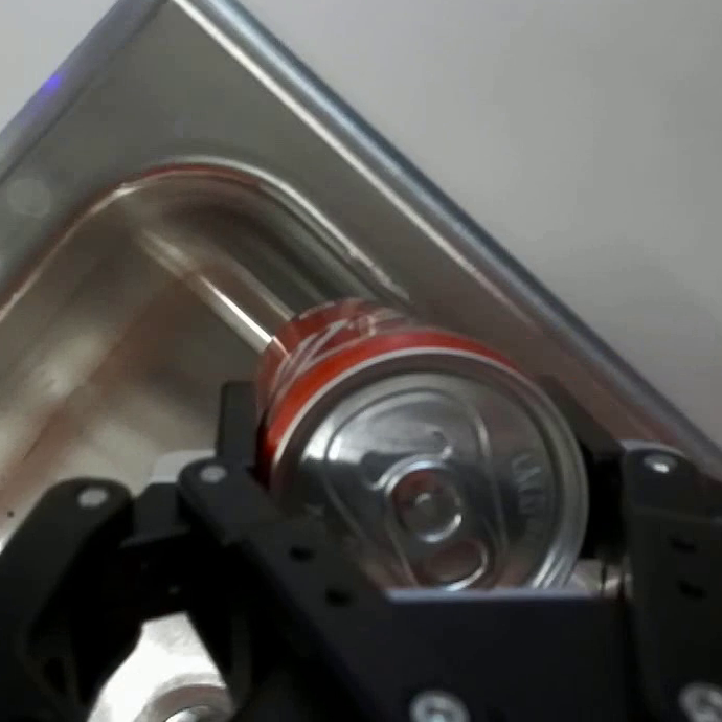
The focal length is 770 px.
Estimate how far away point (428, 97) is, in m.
0.230
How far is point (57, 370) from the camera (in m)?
0.237
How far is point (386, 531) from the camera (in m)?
0.141
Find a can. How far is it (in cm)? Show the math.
Position in the image: (421, 448)
Opposite edges: (261, 444), (577, 444)
Size in pixels = 577 - 261 = 316 px
Actual size ≈ 5.8 cm
Distance from the camera = focal length · actual size / size in pixels = 770 · 5.8 / 316 = 14.1 cm
